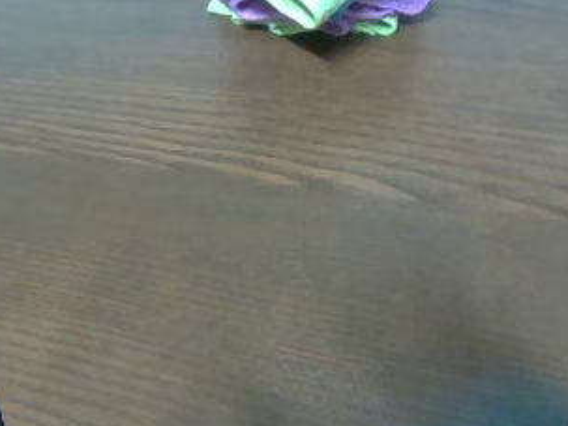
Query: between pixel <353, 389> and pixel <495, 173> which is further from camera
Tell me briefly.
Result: That's pixel <495, 173>.
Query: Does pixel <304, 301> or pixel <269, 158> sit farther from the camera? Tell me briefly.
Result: It would be pixel <269, 158>.
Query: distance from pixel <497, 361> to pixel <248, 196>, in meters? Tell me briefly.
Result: It's about 0.151 m.
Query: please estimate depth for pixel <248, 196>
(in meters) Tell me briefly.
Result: About 0.330 m from the camera.
